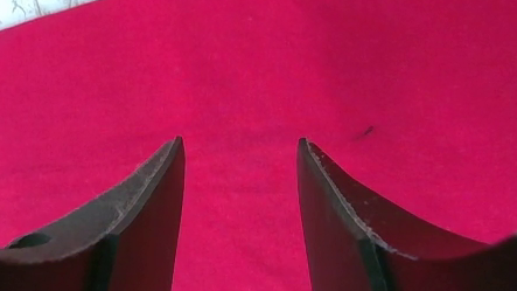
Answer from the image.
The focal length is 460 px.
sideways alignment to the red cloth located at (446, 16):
Right by 0.090 m.
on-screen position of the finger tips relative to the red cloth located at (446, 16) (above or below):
Below.
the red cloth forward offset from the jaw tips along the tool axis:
0.071 m.
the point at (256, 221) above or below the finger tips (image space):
Below.
